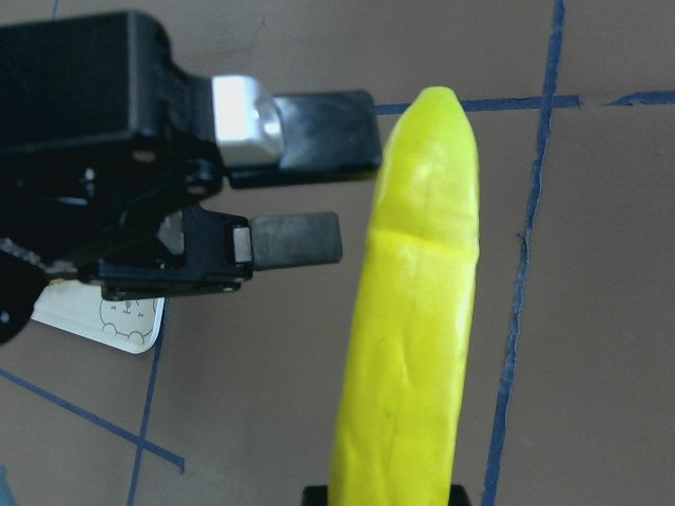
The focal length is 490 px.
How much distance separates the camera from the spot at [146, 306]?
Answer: Roughly 60.3 cm.
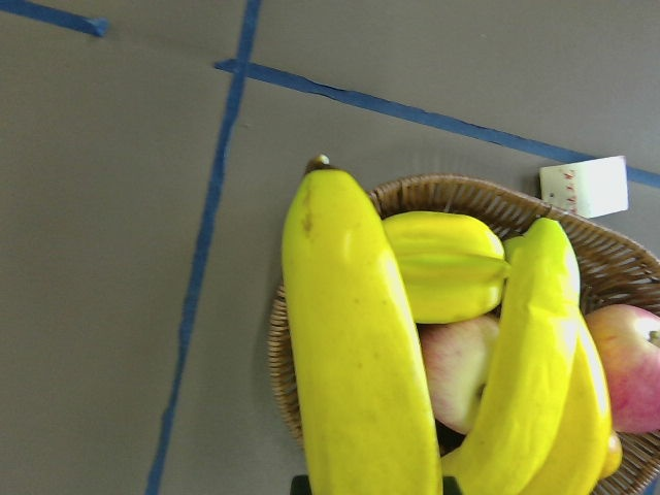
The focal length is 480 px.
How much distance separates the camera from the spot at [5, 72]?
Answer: Roughly 34.1 cm.
